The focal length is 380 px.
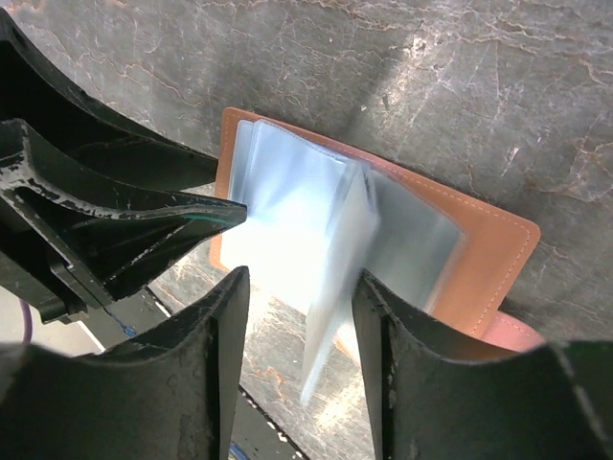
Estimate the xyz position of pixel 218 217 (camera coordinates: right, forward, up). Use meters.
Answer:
(-0.044, 0.193, 0.007)

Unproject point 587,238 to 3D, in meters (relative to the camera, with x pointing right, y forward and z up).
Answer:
(0.108, 0.142, -0.003)

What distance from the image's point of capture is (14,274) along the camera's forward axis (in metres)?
0.13

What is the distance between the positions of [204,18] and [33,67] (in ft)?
0.33

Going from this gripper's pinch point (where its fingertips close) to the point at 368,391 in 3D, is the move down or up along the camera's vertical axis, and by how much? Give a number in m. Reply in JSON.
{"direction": "down", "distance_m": 0.032}

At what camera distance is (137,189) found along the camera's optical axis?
15.3cm

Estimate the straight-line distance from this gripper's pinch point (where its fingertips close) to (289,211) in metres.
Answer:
0.06

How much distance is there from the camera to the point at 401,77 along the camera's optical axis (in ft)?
0.52

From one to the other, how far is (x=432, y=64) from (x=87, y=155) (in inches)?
6.04

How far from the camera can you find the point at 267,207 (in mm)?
206

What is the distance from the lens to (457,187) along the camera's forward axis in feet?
0.53

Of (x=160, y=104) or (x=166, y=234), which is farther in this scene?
(x=160, y=104)

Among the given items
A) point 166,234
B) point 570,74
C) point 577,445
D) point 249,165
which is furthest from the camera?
point 249,165

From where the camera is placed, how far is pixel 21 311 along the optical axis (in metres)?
0.46

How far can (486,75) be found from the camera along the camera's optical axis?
0.14m

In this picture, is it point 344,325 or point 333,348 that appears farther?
point 333,348

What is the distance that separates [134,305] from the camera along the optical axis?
0.33m

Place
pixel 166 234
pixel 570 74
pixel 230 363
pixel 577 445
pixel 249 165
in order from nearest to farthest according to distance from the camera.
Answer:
pixel 577 445
pixel 230 363
pixel 570 74
pixel 166 234
pixel 249 165

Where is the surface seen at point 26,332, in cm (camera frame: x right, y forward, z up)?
(-32.2, 42.9, -11.6)

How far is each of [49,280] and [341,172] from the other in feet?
0.43

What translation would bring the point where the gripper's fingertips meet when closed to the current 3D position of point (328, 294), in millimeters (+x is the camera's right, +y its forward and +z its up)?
(14, 45, -15)

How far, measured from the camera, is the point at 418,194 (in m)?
0.17

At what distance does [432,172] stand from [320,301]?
0.09 metres

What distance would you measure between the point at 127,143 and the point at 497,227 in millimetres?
166

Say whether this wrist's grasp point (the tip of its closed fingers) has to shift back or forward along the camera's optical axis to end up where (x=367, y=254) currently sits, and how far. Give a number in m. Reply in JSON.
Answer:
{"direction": "forward", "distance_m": 0.031}

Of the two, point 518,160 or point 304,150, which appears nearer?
point 518,160

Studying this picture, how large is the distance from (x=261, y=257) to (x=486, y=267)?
12.0cm
